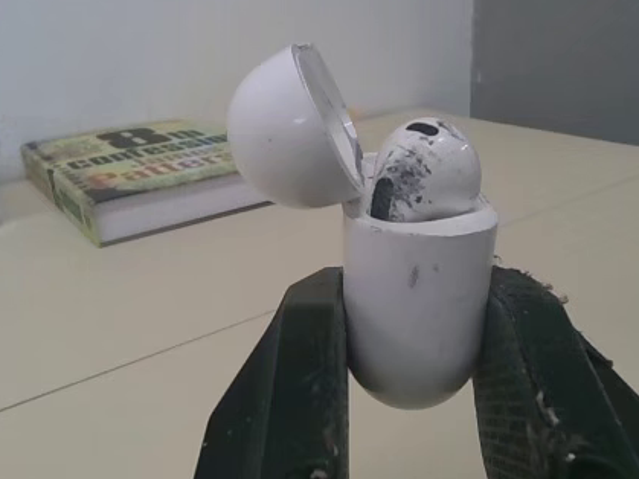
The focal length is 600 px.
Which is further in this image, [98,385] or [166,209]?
[166,209]

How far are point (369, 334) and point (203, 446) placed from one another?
0.025m

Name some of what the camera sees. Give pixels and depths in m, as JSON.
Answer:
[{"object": "small white plastic earbud case", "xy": [418, 330], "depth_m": 0.075}]

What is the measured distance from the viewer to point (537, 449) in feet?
0.200

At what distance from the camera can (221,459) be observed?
0.204 ft

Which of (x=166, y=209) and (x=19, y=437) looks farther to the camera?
(x=166, y=209)

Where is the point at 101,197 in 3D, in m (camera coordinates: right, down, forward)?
(-0.152, -0.030, 0.428)

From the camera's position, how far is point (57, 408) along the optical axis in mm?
259

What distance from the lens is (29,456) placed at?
0.231m

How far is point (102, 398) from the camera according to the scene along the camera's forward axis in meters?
0.263

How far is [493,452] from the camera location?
74 mm

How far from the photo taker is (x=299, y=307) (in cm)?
7.7

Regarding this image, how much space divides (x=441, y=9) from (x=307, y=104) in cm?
85.2

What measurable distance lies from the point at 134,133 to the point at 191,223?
0.192 metres

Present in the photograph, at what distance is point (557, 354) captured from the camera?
0.217 feet

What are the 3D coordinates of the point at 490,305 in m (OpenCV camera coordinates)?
(0.023, 0.009, 0.078)

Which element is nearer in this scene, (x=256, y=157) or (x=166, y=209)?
(x=256, y=157)

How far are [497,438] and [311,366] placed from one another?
26 mm
